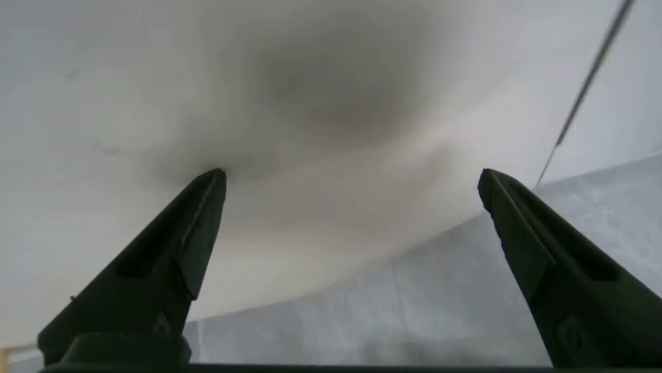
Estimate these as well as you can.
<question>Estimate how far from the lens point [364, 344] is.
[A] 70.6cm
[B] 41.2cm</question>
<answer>A</answer>
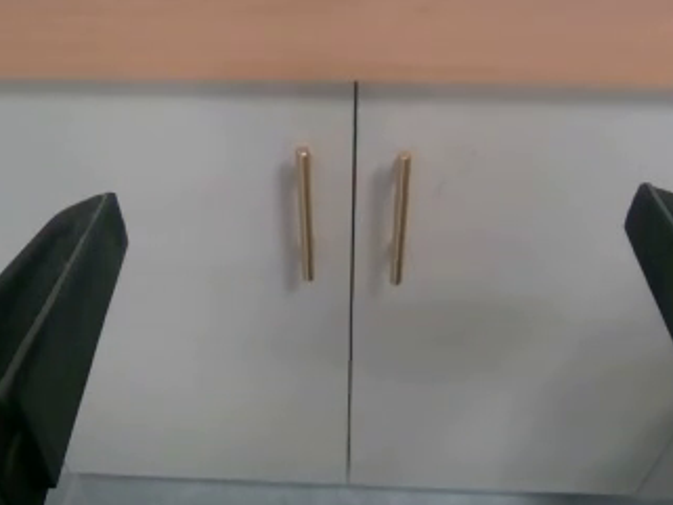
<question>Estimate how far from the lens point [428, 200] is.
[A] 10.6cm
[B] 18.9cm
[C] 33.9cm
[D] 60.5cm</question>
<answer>D</answer>
